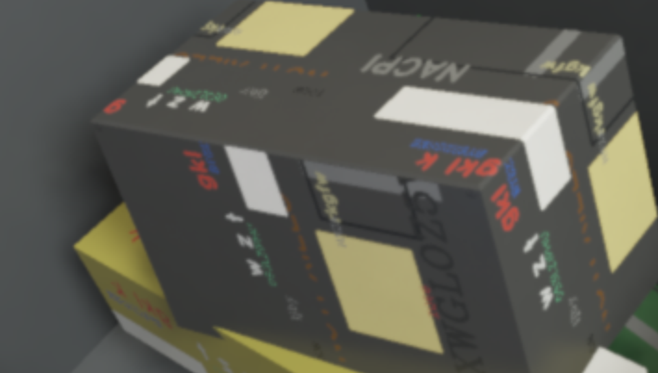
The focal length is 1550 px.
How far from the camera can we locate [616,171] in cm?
38.0

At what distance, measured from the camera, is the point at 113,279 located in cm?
47.7

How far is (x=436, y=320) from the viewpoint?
0.372 metres

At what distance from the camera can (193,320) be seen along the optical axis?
1.449 feet
